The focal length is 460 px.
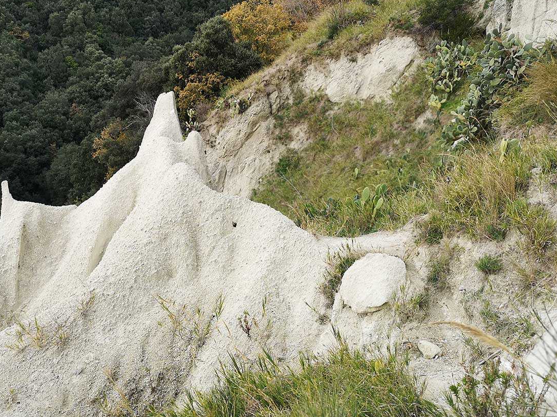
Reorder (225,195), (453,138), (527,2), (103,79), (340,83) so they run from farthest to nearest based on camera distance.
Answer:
1. (103,79)
2. (340,83)
3. (527,2)
4. (453,138)
5. (225,195)

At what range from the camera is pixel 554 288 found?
413cm

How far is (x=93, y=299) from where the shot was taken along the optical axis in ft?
18.3

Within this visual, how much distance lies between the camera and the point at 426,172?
918cm

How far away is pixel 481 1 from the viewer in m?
13.4

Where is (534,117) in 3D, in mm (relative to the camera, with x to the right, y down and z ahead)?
(4088, -1453, 7667)

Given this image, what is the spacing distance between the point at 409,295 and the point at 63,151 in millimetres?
34424

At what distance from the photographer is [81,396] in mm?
4890

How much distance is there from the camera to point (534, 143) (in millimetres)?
5929

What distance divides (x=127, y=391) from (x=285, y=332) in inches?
72.8

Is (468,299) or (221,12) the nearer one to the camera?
(468,299)

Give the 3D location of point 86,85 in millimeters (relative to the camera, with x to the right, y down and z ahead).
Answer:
(-15500, -9969, 36959)

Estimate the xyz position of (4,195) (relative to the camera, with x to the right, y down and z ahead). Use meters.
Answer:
(-5.18, -0.24, 8.55)

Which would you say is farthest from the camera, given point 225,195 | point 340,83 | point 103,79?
point 103,79

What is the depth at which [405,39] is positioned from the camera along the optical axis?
14.9 metres

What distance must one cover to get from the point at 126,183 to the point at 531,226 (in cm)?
624

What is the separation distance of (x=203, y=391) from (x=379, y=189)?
14.7 feet

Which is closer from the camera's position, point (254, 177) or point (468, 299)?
point (468, 299)

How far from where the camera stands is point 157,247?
610 cm

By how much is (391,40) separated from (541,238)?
12.4 m

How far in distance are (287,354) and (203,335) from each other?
1103 mm

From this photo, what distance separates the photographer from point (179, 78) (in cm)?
2132

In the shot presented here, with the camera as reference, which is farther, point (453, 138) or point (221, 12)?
point (221, 12)
